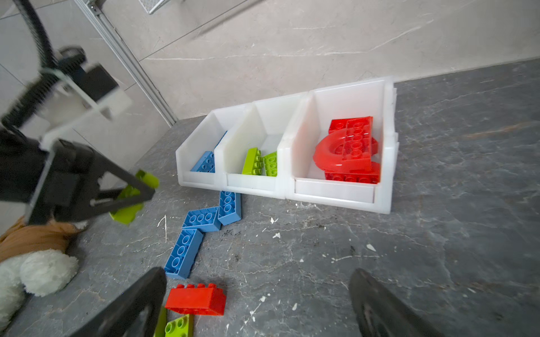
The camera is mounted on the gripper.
After mirroring the image top-to-bottom, on which side of the gripper, right or left, would the loose blue bricks at (201,217) sit?
left

Suppose the loose blue bricks at (201,217) were carried across to the other side of the gripper. Would the gripper then be to the left of it, as the camera sees it?
yes

